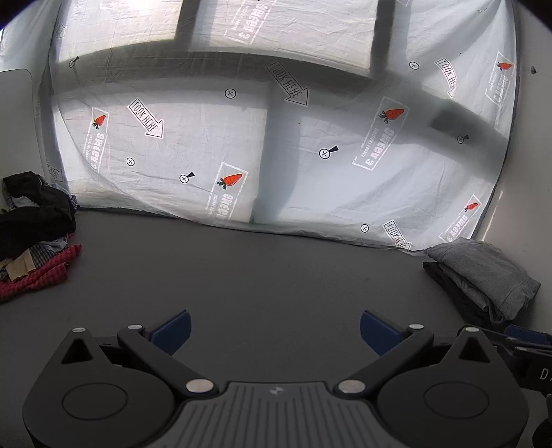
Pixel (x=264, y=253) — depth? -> 677 mm
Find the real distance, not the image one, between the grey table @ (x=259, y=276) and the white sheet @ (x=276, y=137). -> 357 mm
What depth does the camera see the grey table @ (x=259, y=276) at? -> 590 mm
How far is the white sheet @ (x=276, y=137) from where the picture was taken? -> 628 mm
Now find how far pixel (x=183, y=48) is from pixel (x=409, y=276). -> 905 mm
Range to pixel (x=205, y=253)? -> 630 mm
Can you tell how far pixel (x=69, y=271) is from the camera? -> 470 mm
